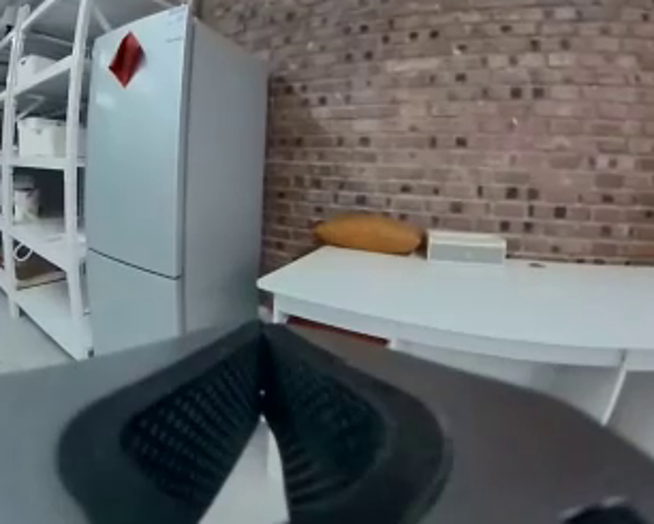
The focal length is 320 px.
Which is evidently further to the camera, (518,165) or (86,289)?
(86,289)

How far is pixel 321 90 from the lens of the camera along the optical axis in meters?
1.224

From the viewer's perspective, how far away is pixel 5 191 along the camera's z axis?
4.295 feet

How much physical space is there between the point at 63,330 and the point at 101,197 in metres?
0.896

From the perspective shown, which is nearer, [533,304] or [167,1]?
[533,304]

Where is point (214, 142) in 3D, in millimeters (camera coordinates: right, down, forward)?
(-372, -388, 973)

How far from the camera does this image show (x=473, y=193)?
1155 millimetres

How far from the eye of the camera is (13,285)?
1485 mm

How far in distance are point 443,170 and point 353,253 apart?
0.458 metres

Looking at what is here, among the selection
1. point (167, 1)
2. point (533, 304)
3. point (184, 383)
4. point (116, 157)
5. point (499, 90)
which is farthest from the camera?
point (167, 1)

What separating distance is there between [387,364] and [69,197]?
135.8 cm

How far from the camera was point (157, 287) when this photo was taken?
96.0 centimetres

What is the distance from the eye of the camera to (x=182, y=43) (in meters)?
0.721

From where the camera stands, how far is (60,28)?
1160mm

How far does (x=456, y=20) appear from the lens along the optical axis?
98.3 cm

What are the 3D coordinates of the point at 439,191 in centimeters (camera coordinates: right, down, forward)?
(42.8, -24.9, 119.3)

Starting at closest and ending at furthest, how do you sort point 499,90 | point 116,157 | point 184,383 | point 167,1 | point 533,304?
point 184,383
point 533,304
point 116,157
point 499,90
point 167,1

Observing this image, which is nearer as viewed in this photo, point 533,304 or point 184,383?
point 184,383

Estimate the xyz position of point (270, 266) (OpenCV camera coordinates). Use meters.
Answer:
(-0.262, 0.025, 1.522)

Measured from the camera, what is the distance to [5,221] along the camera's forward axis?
4.428 ft

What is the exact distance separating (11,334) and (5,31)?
2.267m

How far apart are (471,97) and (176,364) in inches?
50.76

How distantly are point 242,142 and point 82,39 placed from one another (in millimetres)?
785
